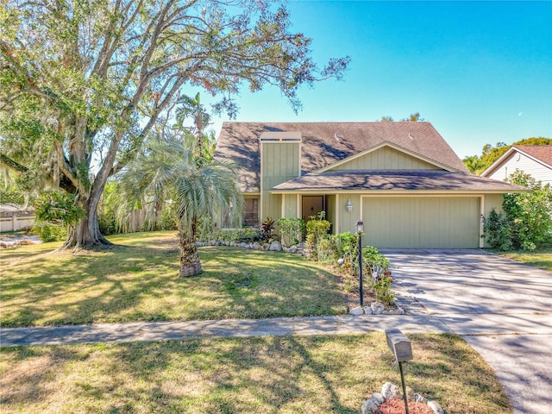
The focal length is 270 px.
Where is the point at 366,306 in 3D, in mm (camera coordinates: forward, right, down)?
(5191, 1737, 1902)

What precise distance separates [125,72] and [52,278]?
8.65m

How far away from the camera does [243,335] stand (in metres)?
4.28

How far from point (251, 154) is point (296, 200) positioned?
538 cm

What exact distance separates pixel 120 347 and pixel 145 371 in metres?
0.89

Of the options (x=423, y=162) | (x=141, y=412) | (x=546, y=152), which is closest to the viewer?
(x=141, y=412)

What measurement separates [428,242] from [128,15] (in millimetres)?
15578

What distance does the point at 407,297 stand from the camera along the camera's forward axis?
5.86 meters

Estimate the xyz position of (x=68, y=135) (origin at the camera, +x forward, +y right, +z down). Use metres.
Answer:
(10.50, -8.01, -2.75)

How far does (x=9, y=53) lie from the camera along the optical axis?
7.70 m

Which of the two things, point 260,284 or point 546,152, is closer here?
point 260,284

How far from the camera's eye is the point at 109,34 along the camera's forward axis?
922 cm

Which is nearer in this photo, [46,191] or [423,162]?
[46,191]

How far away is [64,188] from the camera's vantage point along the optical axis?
11422 millimetres

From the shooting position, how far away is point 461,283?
270 inches

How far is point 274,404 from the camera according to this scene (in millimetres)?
2773

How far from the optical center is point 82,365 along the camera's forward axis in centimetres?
353

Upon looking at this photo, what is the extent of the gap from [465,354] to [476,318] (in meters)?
1.53

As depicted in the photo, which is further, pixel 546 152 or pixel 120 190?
pixel 546 152

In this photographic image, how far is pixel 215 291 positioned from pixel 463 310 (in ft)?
16.4

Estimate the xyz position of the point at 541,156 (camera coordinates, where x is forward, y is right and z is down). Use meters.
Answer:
(16.50, 16.09, -3.06)

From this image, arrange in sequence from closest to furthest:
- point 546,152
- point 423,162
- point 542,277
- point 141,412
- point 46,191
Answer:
point 141,412 < point 542,277 < point 46,191 < point 423,162 < point 546,152

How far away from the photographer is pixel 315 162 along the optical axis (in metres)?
15.0
